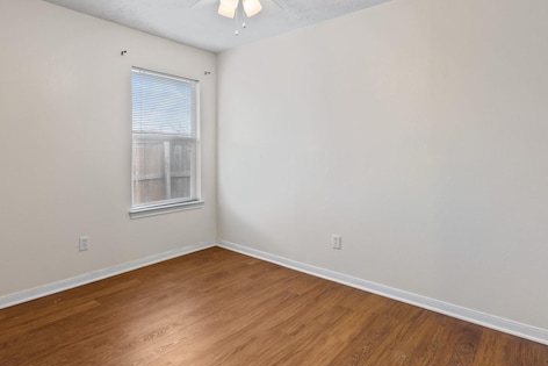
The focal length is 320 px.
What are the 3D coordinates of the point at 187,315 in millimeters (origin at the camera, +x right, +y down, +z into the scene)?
(-662, 995, 2357)

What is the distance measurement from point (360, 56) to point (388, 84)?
370mm

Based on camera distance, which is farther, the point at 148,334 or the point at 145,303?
the point at 145,303

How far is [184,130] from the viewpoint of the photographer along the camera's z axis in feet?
12.1

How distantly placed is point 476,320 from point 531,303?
35 centimetres

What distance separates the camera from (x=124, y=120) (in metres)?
3.04

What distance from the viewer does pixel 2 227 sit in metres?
2.28

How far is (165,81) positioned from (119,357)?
2.72 m

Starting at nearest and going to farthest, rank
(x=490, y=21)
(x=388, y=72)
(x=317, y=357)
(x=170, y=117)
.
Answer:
(x=317, y=357)
(x=490, y=21)
(x=388, y=72)
(x=170, y=117)

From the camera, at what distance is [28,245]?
7.98 feet

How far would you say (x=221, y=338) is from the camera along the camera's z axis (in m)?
2.09

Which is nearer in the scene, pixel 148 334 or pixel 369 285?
pixel 148 334

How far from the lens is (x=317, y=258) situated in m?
3.25

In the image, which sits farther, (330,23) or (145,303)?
(330,23)

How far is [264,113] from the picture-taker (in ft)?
11.6

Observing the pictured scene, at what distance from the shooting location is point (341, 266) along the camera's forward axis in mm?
3097

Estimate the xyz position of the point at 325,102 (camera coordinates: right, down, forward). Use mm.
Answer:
(478, -773, 3078)

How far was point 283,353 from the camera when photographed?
6.48 feet

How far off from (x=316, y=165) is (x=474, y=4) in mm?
1692

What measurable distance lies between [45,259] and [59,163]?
32.9 inches

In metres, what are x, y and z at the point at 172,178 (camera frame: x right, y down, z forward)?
(-1.21, -0.06, 3.62)

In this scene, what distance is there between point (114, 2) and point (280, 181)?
2268 millimetres

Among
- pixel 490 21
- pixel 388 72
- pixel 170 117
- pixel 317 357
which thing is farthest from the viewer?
pixel 170 117
